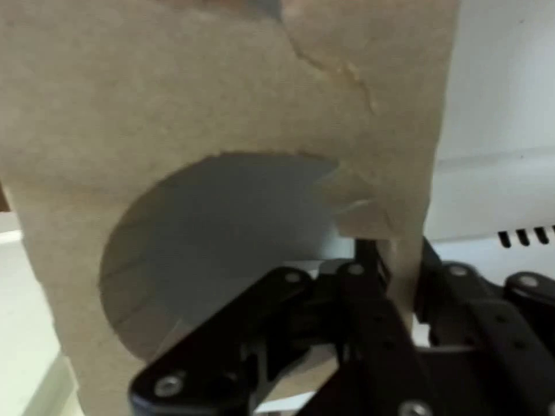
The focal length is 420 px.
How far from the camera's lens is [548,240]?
24.2 centimetres

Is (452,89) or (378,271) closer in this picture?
(378,271)

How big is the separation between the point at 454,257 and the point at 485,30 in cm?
12.7

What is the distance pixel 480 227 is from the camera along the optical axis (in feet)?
0.800

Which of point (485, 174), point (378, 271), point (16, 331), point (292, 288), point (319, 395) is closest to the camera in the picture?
point (319, 395)

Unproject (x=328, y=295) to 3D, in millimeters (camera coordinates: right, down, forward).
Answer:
(15, 25, 121)

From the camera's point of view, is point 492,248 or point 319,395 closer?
point 319,395

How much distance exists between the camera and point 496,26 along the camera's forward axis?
0.587 feet

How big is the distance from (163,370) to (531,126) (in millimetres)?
205

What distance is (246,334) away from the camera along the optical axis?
9.8cm

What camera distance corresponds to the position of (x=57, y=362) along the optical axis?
1.114 feet

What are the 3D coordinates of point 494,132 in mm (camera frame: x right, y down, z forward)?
(110, -39, 208)

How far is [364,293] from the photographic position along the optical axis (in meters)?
0.108

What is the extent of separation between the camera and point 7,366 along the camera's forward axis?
347 mm

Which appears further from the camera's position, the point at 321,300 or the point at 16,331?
the point at 16,331

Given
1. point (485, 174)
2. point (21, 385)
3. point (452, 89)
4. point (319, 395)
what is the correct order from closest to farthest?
point (319, 395) → point (452, 89) → point (485, 174) → point (21, 385)

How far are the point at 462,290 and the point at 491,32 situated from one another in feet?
0.419

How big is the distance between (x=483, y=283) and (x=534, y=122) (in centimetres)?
12.9

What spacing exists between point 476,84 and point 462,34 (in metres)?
0.025

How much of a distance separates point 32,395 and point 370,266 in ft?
0.962

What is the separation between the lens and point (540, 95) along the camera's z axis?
0.196 meters

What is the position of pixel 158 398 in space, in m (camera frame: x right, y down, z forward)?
(-0.022, 0.036, 0.081)

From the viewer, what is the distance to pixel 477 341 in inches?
3.65
